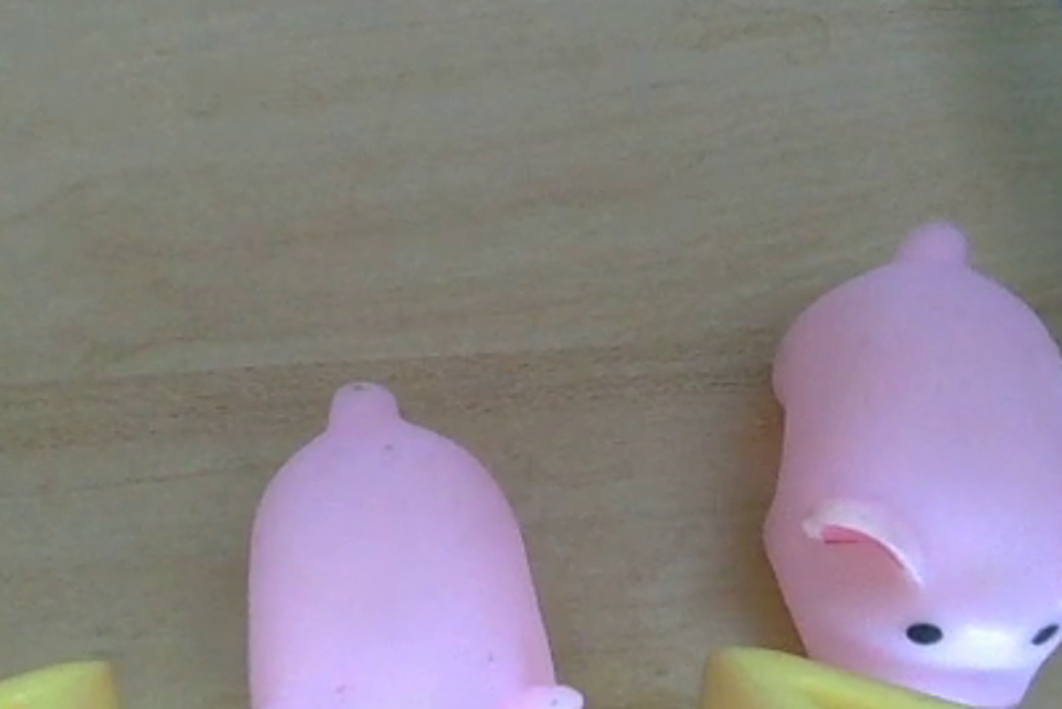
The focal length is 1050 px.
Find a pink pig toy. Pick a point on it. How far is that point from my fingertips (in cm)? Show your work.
Where the fingertips would meet: pixel (411, 704), depth ~ 9.3 cm
Pink pig toy: pixel (410, 707), depth ~ 9.3 cm
Ahead = object depth - fingertip depth = 9.3 - 9.3 = 0.0 cm
Right of the fingertips ~ 0.0 cm
Down from the fingertips ~ 0.0 cm
Straight-line distance = sqrt(ahead**2 + right**2 + down**2) = sqrt(0.0**2 + 0.0**2 + 0.0**2) = 0.0 cm
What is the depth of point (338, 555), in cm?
9.9
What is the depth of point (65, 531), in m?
0.128
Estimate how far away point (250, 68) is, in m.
0.153
